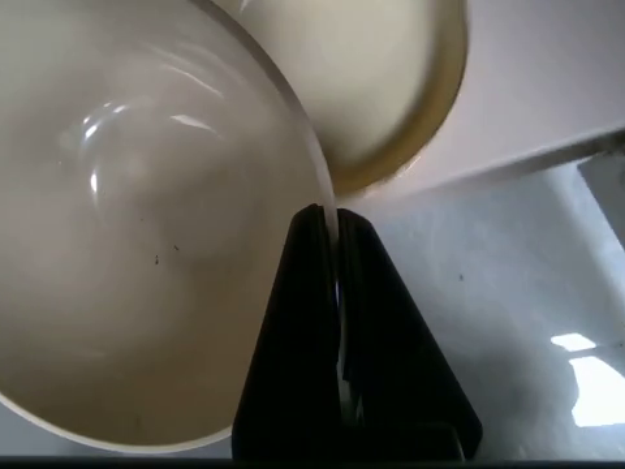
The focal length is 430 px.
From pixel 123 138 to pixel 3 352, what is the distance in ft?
0.305

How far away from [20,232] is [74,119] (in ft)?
0.166

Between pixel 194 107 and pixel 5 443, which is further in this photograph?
pixel 5 443

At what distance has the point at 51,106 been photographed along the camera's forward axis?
0.521ft

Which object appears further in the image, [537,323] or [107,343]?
[537,323]

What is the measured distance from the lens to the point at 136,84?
0.521 ft

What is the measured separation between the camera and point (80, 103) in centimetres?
16.2

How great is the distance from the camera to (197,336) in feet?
0.564

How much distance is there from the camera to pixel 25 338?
0.161 meters

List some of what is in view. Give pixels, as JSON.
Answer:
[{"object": "cream plate", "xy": [399, 78]}]

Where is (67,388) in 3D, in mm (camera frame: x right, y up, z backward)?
(-93, -58, -157)

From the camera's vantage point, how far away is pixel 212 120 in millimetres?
160

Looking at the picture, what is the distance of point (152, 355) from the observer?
170 mm

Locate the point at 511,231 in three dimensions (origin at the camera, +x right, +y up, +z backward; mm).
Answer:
(263, 4, -571)

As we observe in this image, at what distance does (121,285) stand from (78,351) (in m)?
0.030

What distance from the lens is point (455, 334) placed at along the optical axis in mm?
605

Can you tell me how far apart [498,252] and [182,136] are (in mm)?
513
